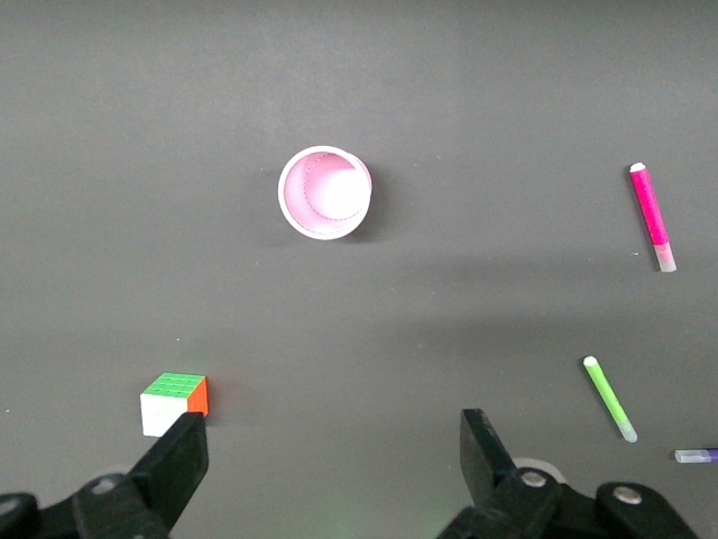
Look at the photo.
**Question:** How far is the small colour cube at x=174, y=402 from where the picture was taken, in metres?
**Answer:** about 0.545 metres

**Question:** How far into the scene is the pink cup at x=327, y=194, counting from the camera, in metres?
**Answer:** about 0.516 metres

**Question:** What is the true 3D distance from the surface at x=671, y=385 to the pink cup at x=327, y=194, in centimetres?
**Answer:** about 49.4 centimetres

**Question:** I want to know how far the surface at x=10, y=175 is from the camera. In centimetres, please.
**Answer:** about 54.6 centimetres

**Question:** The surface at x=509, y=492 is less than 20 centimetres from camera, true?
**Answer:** yes

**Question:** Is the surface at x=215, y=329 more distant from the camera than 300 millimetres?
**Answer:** yes

